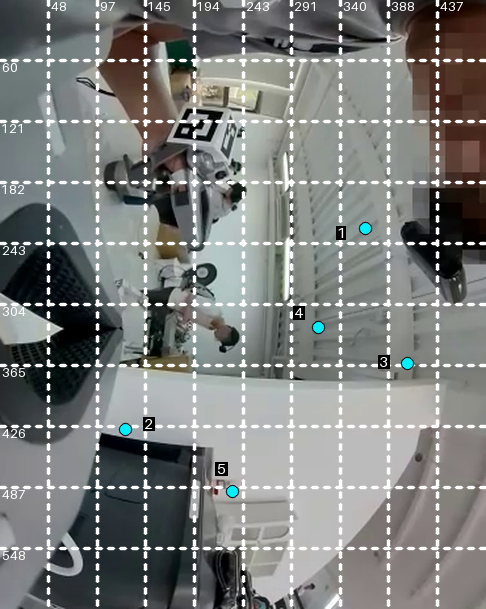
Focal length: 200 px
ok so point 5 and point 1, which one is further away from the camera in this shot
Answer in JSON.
{"result": "point 1"}

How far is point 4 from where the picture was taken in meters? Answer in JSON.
{"result_m": 2.93}

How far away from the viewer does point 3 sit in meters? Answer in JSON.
{"result_m": 1.32}

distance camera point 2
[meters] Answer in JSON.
{"result_m": 0.55}

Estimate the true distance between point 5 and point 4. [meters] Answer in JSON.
{"result_m": 2.40}

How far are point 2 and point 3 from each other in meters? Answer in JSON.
{"result_m": 1.91}

